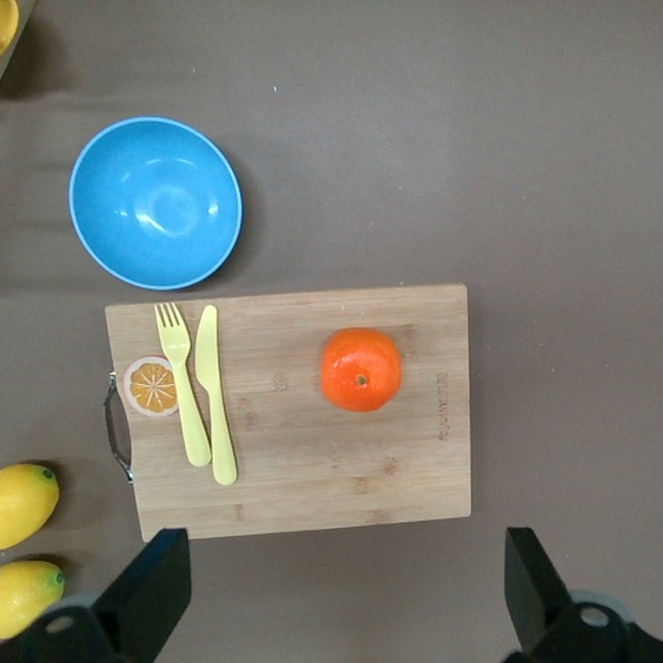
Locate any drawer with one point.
I'd need a view that shows the drawer, and this one doesn't.

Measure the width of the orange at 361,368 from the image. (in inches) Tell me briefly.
Around 2.8 in across.

